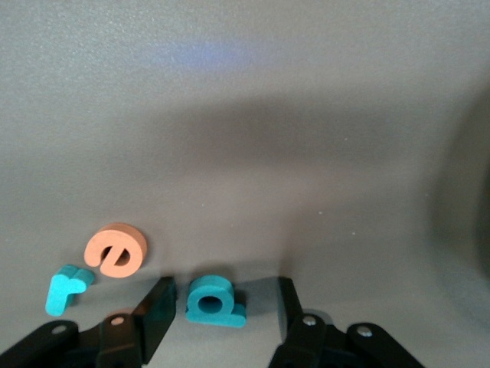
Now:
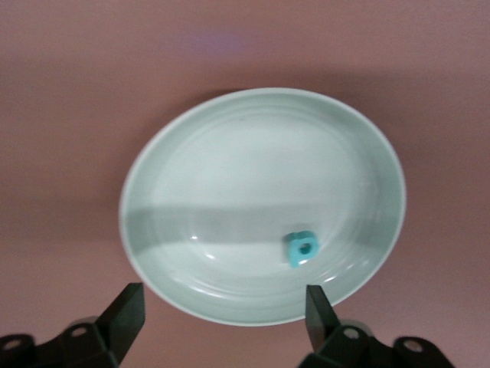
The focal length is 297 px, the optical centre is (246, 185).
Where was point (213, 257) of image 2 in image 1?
out of view
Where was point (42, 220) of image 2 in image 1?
[327, 237]
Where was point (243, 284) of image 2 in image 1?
out of view
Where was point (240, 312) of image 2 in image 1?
out of view
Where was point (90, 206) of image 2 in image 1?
[404, 203]
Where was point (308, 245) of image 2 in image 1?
out of view
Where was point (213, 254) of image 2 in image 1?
out of view
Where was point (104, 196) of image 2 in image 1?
[429, 182]
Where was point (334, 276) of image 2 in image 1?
out of view
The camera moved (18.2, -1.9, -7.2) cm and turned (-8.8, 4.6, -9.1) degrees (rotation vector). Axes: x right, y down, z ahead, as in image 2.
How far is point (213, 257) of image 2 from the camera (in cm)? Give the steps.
Same point in image 1: out of view, so can't triangulate
Depth ≈ 24.3 cm
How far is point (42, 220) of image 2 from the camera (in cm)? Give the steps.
Same point in image 1: (327, 237)
Lens distortion: small
With the camera's turn undone = (327, 237) rotated by (8.8, -4.6, 9.1) degrees = (295, 200)
Shift in x = 295 - 42 = 253 px
Pixels from centre = 295 - 246 = 49 px
Depth = (focal length * move right - pixels from centre * move ahead) / shift = (297 * 18.2 - 49 * (-7.2)) / 253 = (5405.4 - (-352.8)) / 253 = 5758.2 / 253 = 22.8 cm
